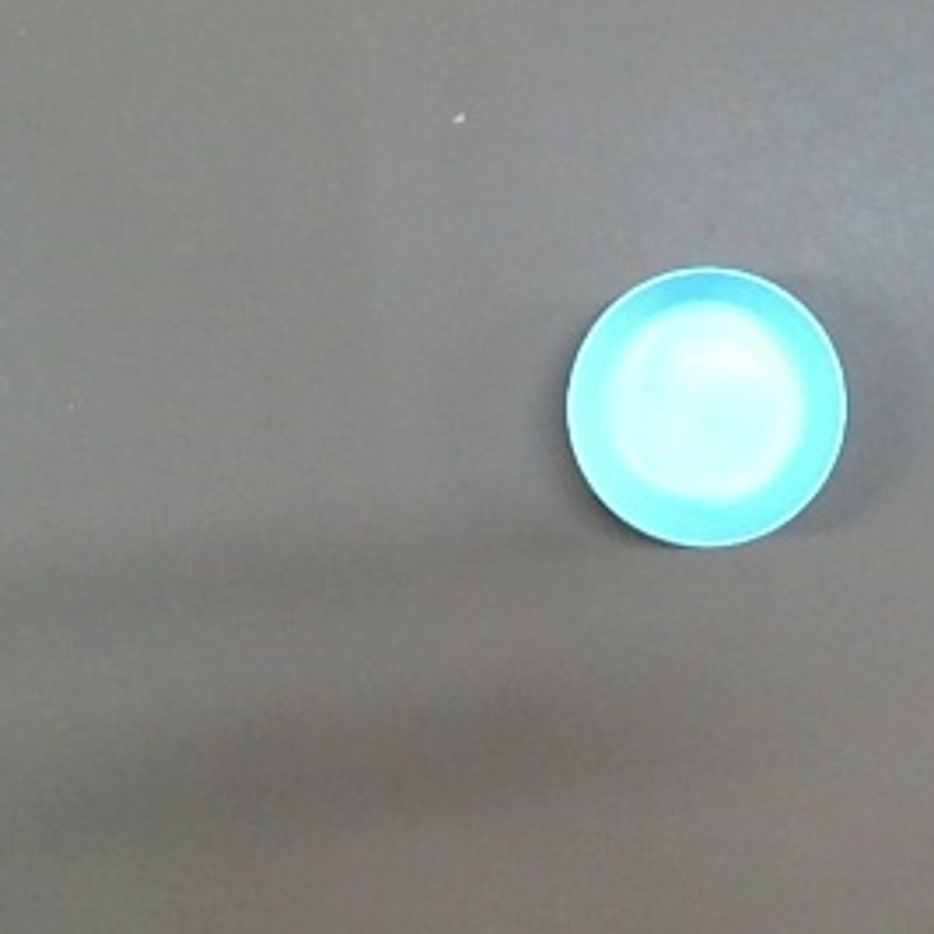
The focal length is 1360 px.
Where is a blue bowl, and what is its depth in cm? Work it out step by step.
Position in the image: (704, 379)
Edges: (568, 409), (844, 409)
Apparent span = 844 − 568 = 276 px
Physical span ≈ 12.3 cm
Depth = focal length × physical span / apparent span = 1360 × 12.3 / 276 = 60.6 cm
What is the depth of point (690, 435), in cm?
62.5
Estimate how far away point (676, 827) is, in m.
0.654
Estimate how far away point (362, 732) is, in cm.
65.3
